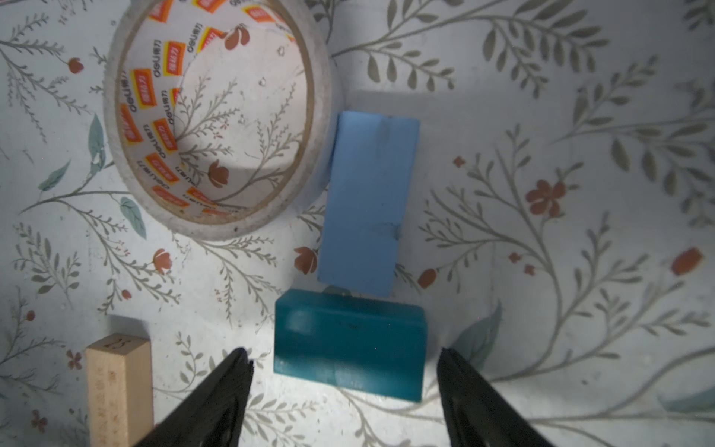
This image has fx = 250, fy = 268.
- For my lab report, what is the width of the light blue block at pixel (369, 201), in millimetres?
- 28 mm, roughly.
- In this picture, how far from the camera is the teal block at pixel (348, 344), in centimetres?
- About 9.6 cm from the camera.
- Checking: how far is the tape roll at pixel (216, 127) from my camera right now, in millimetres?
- Roughly 116 mm from the viewpoint.
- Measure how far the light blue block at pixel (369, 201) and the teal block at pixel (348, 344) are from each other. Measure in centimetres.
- Approximately 5.2 cm.
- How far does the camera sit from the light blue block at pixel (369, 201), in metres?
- The light blue block at pixel (369, 201) sits about 0.090 m away.
